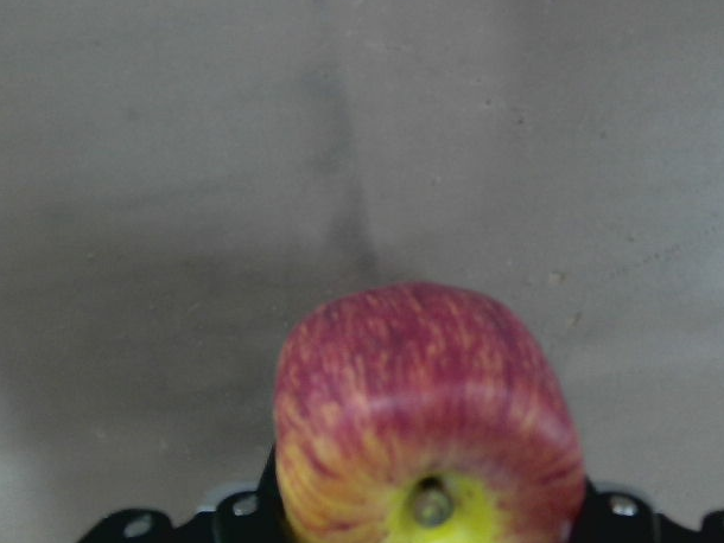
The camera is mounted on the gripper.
Find which of the point at (395, 451) and the point at (548, 26) lies farther from the camera.

point at (548, 26)

At what distance from the camera does the point at (316, 300) appear? Give it in centimeters.

14.6

Checking: how far is the point at (137, 347) from my camera right now? Give it in centimeters.

14.8

How far does the camera sit from the point at (0, 129)? Give it in centimeters.

13.1

The point at (102, 396) closer than 9 cm to the lens?

no

Now find how far the point at (548, 26) is from the point at (102, 396). Give it in centimeters.

14.8

How far from the point at (0, 129) is the point at (395, 451)? Give it in centimeters.

11.7

please estimate depth for the point at (718, 417)
Give it in centimeters.

16.1

